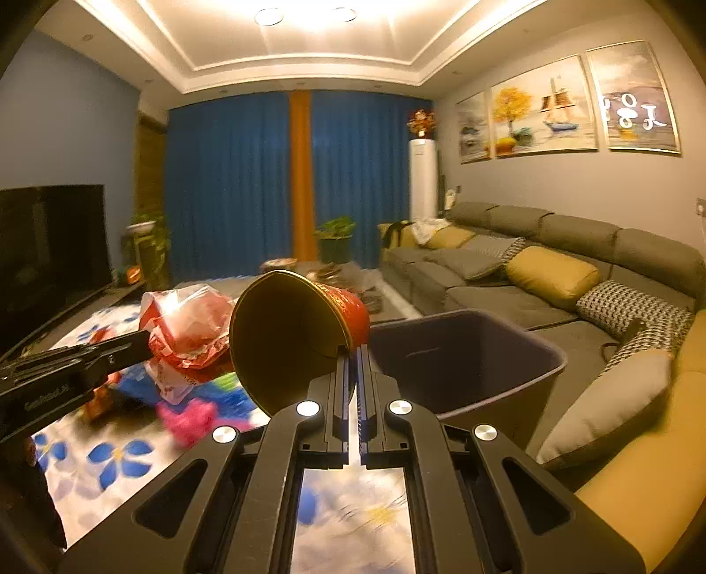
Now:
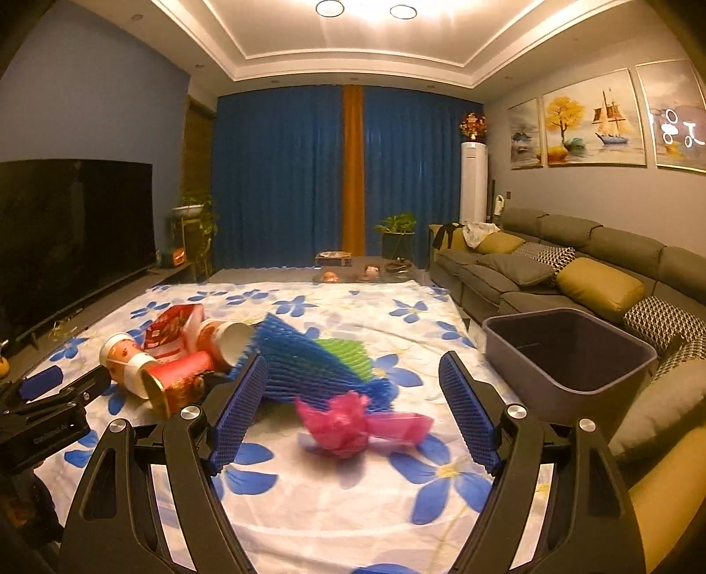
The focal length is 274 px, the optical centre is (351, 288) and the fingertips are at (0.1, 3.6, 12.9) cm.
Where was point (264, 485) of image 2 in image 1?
[142, 471]
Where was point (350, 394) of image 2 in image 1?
[194, 401]
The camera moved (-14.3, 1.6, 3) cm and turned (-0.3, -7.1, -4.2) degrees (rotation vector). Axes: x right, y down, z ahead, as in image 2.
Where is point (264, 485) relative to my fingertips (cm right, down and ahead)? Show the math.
Same point in image 1: (142, 471)
Lens distortion: too large to triangulate
Depth ≈ 17.4 cm
Right of the camera ≈ -7.2 cm
Down from the camera ≈ 16.3 cm
Offset = (right, down, depth) − fingertips = (-7.2, 16.3, 17.4) − (0.1, 3.6, 12.9) = (-7.3, 12.7, 4.5) cm
Would closing now pinch that exact spot? no
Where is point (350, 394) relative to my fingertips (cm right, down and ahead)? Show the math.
Same point in image 1: (194, 401)
Lens distortion: too large to triangulate
Depth ≈ 23.0 cm
Right of the camera ≈ -0.1 cm
Down from the camera ≈ 9.3 cm
Offset = (right, down, depth) − fingertips = (-0.1, 9.3, 23.0) − (0.1, 3.6, 12.9) = (-0.2, 5.7, 10.1) cm
Would closing now pinch that exact spot? no
